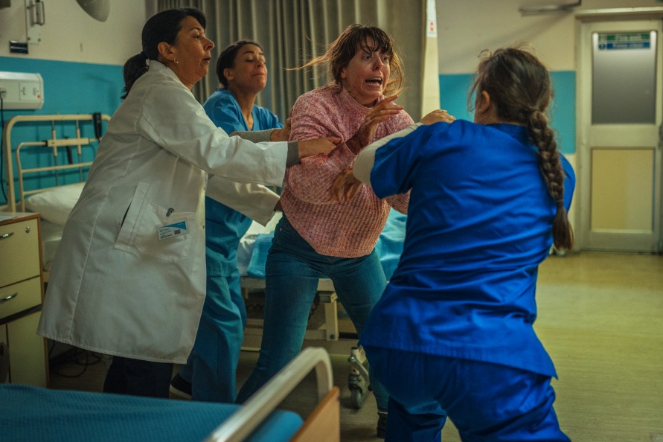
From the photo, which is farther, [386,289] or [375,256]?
[375,256]

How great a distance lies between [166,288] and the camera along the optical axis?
83.7 inches

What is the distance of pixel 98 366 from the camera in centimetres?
351

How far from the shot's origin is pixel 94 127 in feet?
14.2

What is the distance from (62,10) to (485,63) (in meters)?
3.28

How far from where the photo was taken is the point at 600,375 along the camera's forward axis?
10.8ft

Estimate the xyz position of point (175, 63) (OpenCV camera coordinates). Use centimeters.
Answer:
(-48, -48, 221)

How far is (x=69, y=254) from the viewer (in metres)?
2.09

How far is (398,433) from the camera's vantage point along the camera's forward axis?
5.62ft

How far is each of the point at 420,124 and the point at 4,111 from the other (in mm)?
2691

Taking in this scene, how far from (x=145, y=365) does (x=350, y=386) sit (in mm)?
1057

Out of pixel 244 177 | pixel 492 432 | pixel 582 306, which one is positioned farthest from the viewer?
pixel 582 306

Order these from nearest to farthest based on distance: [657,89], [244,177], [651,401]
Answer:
[244,177] < [651,401] < [657,89]

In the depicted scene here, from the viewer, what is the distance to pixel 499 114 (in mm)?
1595

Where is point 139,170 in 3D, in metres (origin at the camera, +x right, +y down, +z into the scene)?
(-0.55, -0.14, 2.08)

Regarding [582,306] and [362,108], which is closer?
[362,108]

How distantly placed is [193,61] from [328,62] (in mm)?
417

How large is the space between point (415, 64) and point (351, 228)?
3429mm

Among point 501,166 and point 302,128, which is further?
point 302,128

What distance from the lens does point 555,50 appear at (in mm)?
5852

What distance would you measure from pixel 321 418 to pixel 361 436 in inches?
56.0

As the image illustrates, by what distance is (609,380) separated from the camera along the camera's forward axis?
10.6ft

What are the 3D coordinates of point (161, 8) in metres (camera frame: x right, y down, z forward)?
(-1.33, -1.66, 5.64)
